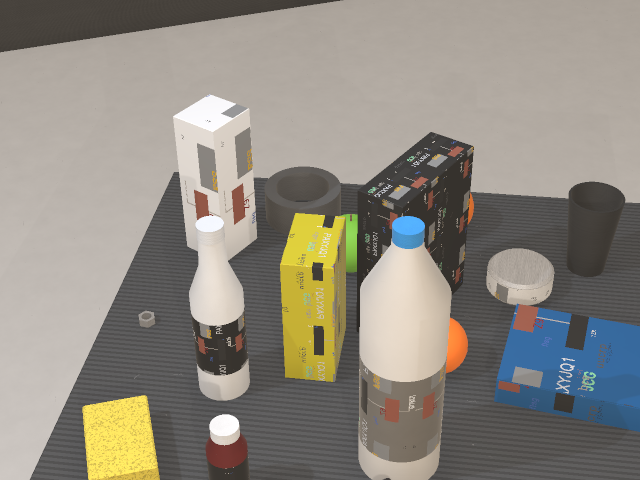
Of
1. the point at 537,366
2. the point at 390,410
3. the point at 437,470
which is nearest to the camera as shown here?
the point at 390,410

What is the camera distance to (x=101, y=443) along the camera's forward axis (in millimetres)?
1137

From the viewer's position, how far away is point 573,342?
49.42 inches

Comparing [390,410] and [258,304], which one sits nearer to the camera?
[390,410]

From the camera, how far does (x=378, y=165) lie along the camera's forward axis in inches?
130.29

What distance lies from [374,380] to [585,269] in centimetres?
47.0

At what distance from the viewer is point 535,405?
121.2 centimetres

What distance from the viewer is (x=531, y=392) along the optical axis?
3.944ft

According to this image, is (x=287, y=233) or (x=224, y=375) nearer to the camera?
(x=224, y=375)

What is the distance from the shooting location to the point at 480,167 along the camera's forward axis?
329.1 centimetres

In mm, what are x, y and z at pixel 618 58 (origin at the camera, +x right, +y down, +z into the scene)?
(1085, -660, 3867)

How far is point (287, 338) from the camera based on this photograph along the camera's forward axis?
122.7 cm

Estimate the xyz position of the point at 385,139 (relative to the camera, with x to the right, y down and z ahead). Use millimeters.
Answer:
(211, -324, 3434)

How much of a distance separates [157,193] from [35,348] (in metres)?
0.721

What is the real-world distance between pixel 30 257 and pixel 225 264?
1.940 m

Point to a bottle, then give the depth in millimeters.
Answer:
(227, 450), 1068 millimeters

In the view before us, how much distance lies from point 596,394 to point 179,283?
556 millimetres

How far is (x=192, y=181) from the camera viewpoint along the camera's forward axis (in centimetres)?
139.7
